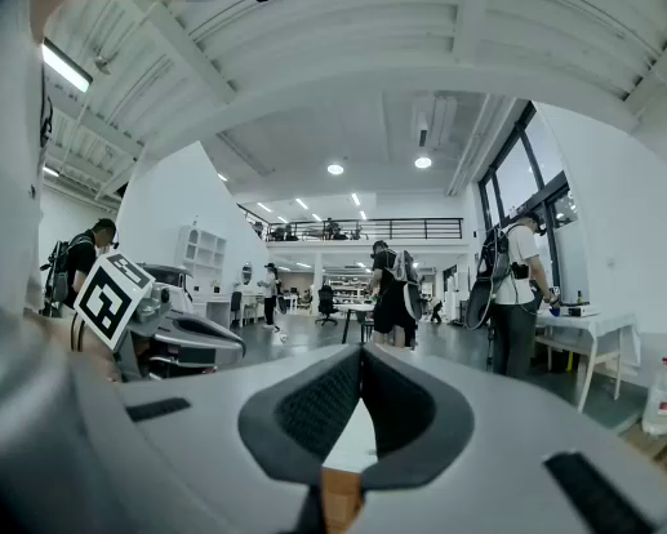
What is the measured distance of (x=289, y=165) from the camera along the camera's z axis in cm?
711.8

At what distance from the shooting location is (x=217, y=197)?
3.985 m

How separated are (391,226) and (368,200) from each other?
1503mm

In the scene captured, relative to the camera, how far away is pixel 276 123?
5.113 metres

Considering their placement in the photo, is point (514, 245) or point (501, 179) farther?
point (501, 179)

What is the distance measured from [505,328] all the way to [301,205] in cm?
839.8

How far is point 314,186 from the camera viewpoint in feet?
24.684

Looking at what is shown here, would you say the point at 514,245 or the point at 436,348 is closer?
the point at 514,245

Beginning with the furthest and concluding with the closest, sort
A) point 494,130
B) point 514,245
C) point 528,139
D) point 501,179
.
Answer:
point 501,179, point 494,130, point 528,139, point 514,245

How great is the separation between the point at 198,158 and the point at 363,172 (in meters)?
5.466

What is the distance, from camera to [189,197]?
3.290m

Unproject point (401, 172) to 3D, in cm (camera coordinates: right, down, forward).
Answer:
(248.4, -352.4, 641.6)

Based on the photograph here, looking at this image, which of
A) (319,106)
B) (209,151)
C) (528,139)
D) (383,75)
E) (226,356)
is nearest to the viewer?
(226,356)

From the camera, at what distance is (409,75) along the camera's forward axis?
0.903m

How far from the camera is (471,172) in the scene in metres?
4.678

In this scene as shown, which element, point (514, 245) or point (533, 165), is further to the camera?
point (533, 165)

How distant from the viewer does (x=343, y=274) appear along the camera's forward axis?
7454mm

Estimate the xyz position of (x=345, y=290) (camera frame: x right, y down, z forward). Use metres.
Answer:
(0.426, 0.900, 7.297)

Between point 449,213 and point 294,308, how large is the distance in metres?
6.832

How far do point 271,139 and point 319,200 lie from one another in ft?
10.008

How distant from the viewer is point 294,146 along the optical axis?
606.5 centimetres

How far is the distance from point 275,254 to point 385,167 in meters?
5.507

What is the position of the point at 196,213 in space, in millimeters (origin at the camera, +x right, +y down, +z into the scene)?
(-2782, -1012, 3515)
